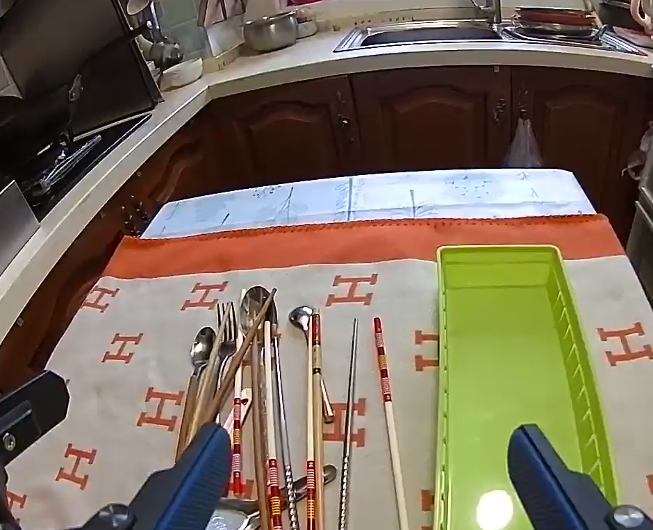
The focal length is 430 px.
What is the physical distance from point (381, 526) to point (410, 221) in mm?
335

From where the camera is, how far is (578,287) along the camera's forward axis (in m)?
0.35

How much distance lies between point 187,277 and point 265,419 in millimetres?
236

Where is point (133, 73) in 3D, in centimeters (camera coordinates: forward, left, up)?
(81.9, 43.8, 43.8)

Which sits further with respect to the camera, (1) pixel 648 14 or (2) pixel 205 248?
(1) pixel 648 14

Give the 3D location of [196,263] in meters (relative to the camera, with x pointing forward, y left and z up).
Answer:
(0.507, 0.160, 0.004)

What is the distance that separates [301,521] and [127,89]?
94.4cm

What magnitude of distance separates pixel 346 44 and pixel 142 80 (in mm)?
493

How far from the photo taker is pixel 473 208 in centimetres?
49.1

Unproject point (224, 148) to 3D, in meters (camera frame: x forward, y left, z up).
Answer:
(1.020, 0.257, 0.293)

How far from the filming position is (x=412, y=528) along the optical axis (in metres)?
0.23

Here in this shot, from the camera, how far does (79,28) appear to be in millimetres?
731

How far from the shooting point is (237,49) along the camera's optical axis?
1.13 m

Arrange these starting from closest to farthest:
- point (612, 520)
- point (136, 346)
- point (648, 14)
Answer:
1. point (612, 520)
2. point (136, 346)
3. point (648, 14)

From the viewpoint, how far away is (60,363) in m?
0.42

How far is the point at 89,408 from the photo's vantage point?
364mm

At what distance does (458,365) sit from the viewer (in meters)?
0.32

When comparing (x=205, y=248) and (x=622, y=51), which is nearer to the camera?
(x=205, y=248)

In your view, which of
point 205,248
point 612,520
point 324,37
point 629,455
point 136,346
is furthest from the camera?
point 324,37

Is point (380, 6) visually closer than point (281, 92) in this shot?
No

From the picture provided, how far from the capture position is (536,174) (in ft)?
1.75

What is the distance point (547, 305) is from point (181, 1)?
1116 millimetres

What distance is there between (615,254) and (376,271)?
0.26 metres
